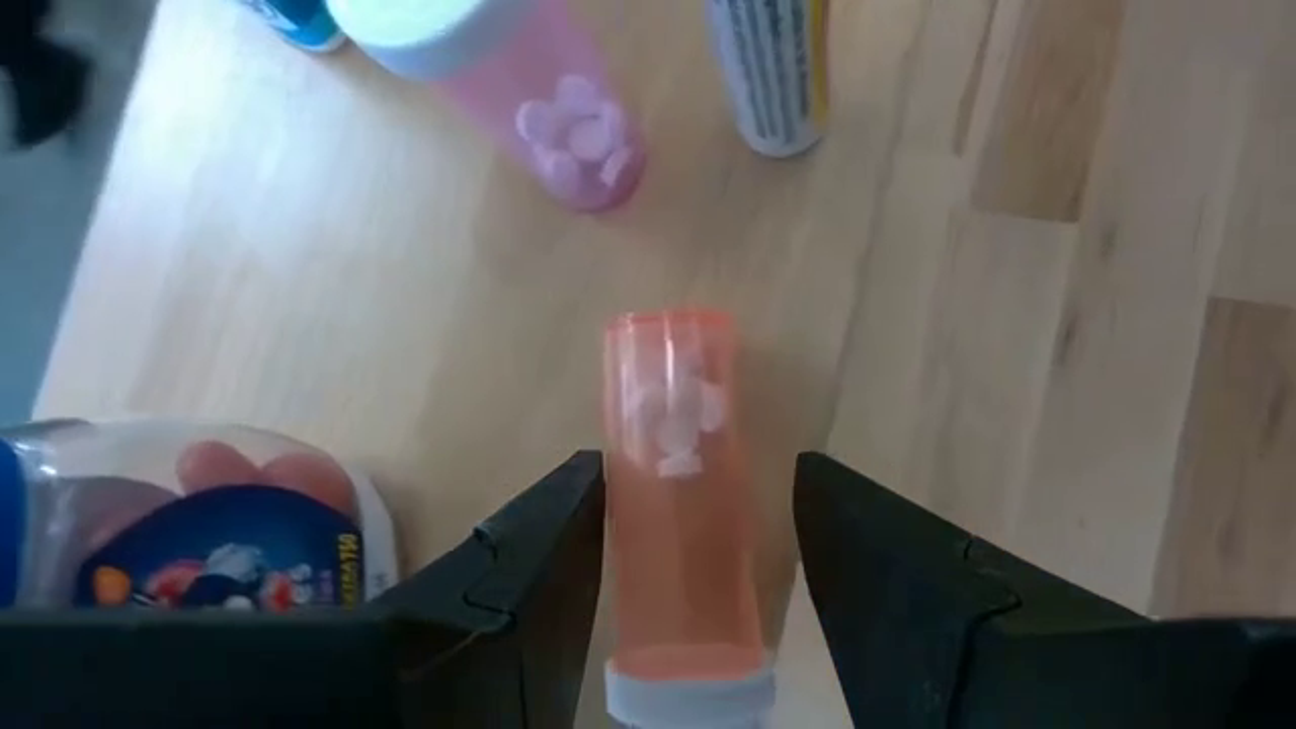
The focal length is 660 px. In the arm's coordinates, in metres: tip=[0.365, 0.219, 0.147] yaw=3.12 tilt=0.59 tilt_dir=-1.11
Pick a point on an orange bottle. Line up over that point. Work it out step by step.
Orange bottle: pixel (679, 505)
Where the gripper would land: (712, 484)
Error right in the picture ≈ -0.003 m
Error up in the picture ≈ -0.004 m
Picture right, in the arm's axes = (cos(yaw), sin(yaw)) = (cos(3.12), sin(3.12)) = (-1.000, 0.022)
Picture up, in the arm's axes = (-sin(yaw), cos(yaw)) = (-0.022, -1.000)
Move = error right × picture right + error up × picture up = -0.003 × (-1.000, 0.022) + (-0.004) × (-0.022, -1.000) = (0.003, 0.004) m
Target = tip + move = (0.365, 0.219) + (0.003, 0.004) = (0.368, 0.223) m
Distance to move = √(0.003² + 0.004²) = 0.005 m
Lined up already (within 0.02 m)? 0.005 < 0.02, so yes
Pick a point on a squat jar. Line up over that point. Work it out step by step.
Squat jar: pixel (193, 515)
Where the gripper would land: (712, 484)
Error right in the picture ≈ -0.060 m
Error up in the picture ≈ -0.004 m
Picture right, in the arm's axes = (cos(yaw), sin(yaw)) = (cos(3.12), sin(3.12)) = (-1.000, 0.022)
Picture up, in the arm's axes = (-sin(yaw), cos(yaw)) = (-0.022, -1.000)
Move = error right × picture right + error up × picture up = -0.060 × (-1.000, 0.022) + (-0.004) × (-0.022, -1.000) = (0.060, 0.003) m
Target = tip + move = (0.365, 0.219) + (0.060, 0.003) = (0.425, 0.222) m
Distance to move = √(0.060² + 0.003²) = 0.060 m
Lined up already (within 0.02 m)? 0.060 ≥ 0.02, so no
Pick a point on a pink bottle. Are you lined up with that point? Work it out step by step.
Pink bottle: pixel (531, 92)
Where the gripper would land: (712, 484)
Error right in the picture ≈ -0.018 m
Error up in the picture ≈ 0.056 m
Picture right, in the arm's axes = (cos(yaw), sin(yaw)) = (cos(3.12), sin(3.12)) = (-1.000, 0.022)
Picture up, in the arm's axes = (-sin(yaw), cos(yaw)) = (-0.022, -1.000)
Move = error right × picture right + error up × picture up = -0.018 × (-1.000, 0.022) + 0.056 × (-0.022, -1.000) = (0.017, -0.056) m
Target = tip + move = (0.365, 0.219) + (0.017, -0.056) = (0.382, 0.163) m
Distance to move = √(0.017² + (-0.056)²) = 0.059 m
Lined up (within 0.02 m)? 0.059 ≥ 0.02, so no
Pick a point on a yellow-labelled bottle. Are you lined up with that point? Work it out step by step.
Yellow-labelled bottle: pixel (770, 73)
Where the gripper would land: (712, 484)
Error right in the picture ≈ 0.015 m
Error up in the picture ≈ 0.058 m
Picture right, in the arm's axes = (cos(yaw), sin(yaw)) = (cos(3.12), sin(3.12)) = (-1.000, 0.022)
Picture up, in the arm's axes = (-sin(yaw), cos(yaw)) = (-0.022, -1.000)
Move = error right × picture right + error up × picture up = 0.015 × (-1.000, 0.022) + 0.058 × (-0.022, -1.000) = (-0.016, -0.058) m
Target = tip + move = (0.365, 0.219) + (-0.016, -0.058) = (0.349, 0.161) m
Distance to move = √((-0.016)² + (-0.058)²) = 0.060 m
Lined up (within 0.02 m)? 0.060 ≥ 0.02, so no
